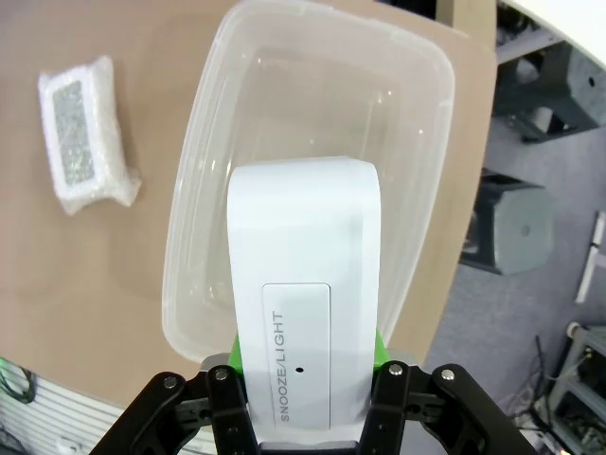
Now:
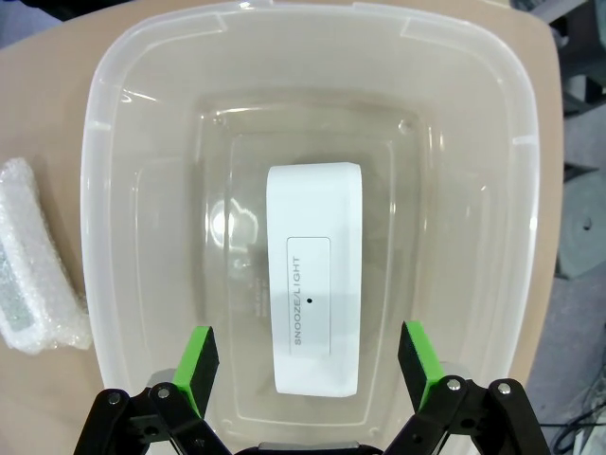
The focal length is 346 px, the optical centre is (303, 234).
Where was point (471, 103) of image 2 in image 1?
[421, 82]
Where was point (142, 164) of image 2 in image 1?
[226, 74]
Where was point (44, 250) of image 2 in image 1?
[113, 126]
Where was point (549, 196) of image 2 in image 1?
[471, 159]
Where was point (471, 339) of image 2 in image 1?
[404, 217]
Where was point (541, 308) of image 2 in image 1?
[459, 236]
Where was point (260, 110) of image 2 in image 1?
[294, 65]
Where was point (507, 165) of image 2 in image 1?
[433, 113]
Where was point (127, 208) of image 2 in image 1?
[216, 94]
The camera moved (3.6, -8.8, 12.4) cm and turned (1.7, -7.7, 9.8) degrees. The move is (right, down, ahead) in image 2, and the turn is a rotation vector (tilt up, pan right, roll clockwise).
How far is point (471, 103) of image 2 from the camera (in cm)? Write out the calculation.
Same point in image 1: (421, 82)
Lens distortion: too large to triangulate
Depth by eye: about 16.1 cm
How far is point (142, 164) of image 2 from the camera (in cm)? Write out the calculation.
Same point in image 1: (226, 74)
Lens distortion: too large to triangulate
Depth by eye: about 17.7 cm
